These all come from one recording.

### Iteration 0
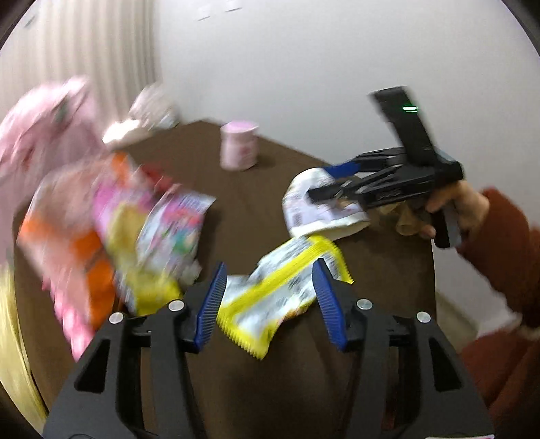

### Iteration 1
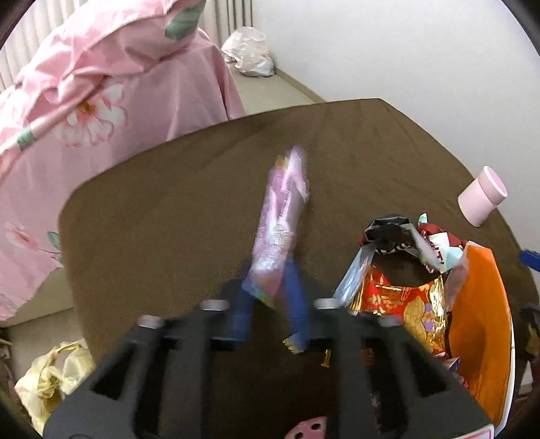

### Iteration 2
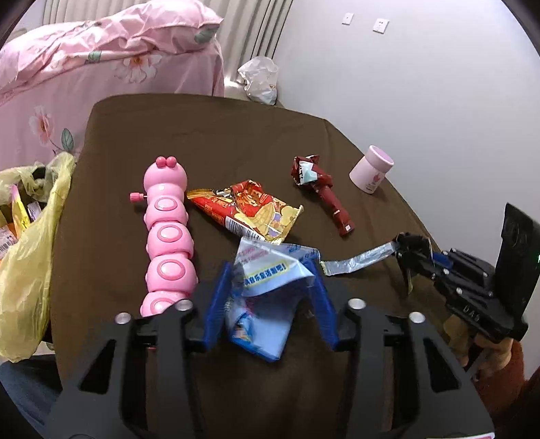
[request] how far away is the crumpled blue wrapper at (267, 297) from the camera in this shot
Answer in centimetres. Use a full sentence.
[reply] In this image, the depth of the crumpled blue wrapper at (267, 297) is roughly 11.3 cm.
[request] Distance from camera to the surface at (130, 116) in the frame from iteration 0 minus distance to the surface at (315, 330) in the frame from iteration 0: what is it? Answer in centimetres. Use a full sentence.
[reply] Measured from the camera, the surface at (130, 116) in the frame from iteration 0 sits behind the surface at (315, 330) in the frame from iteration 0 by 146.6 cm.
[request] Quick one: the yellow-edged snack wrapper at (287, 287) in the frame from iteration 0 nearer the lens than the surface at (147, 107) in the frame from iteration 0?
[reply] yes
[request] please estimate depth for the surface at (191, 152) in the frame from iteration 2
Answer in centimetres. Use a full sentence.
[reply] Judging by eye, the surface at (191, 152) in the frame from iteration 2 is 22.4 cm from the camera.
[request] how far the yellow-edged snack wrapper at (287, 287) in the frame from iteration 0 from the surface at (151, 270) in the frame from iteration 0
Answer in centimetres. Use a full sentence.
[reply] A straight line from the yellow-edged snack wrapper at (287, 287) in the frame from iteration 0 to the surface at (151, 270) in the frame from iteration 0 would be 10.6 cm long.
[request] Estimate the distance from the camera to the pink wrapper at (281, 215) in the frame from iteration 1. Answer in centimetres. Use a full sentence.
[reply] In camera coordinates, the pink wrapper at (281, 215) in the frame from iteration 1 has a depth of 12.2 cm.
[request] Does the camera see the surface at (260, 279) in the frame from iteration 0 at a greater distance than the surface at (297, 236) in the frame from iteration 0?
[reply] no
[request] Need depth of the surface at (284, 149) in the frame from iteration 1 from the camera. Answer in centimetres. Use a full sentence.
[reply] Measured from the camera, the surface at (284, 149) in the frame from iteration 1 is 20.4 cm away.
